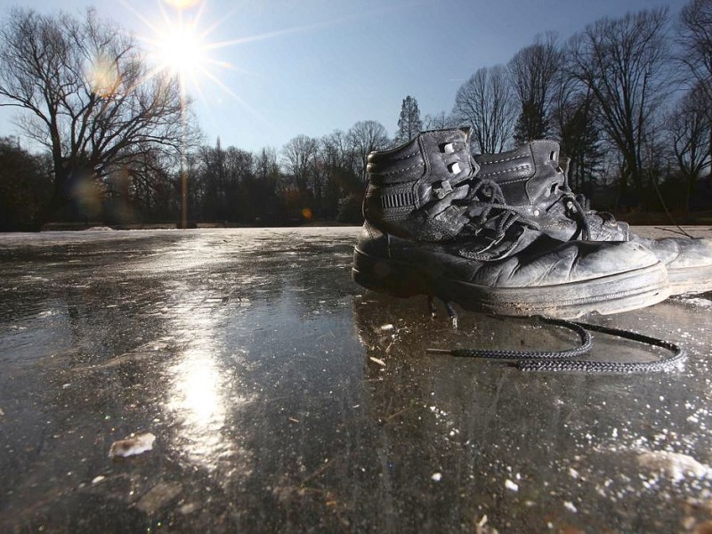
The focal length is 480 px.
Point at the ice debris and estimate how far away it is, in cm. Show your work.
Location: (132, 445)
Opposite edges: (109, 452), (155, 439)
Size in pixels = √((155 − 109)² + (452 − 439)²) = 48 px
True size ≈ 1.6 cm
Depth = focal length × true size / size in pixels = 480 × 1.6 / 48 = 16.0 cm
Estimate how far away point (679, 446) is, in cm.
15.5
